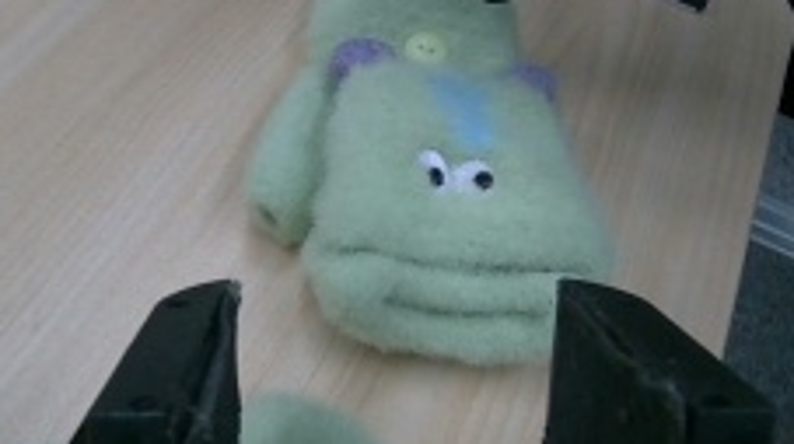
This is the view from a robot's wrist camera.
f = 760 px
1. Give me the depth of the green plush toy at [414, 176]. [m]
0.167 m
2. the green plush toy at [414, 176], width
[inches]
3.5 in
